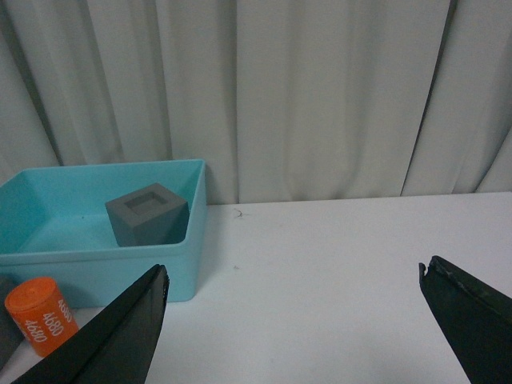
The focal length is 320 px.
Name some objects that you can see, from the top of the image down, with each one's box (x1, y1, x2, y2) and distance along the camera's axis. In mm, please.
dark gray block: [106, 183, 189, 246], 448 mm
dark gray block: [0, 276, 24, 370], 355 mm
orange cylinder: [5, 277, 78, 358], 321 mm

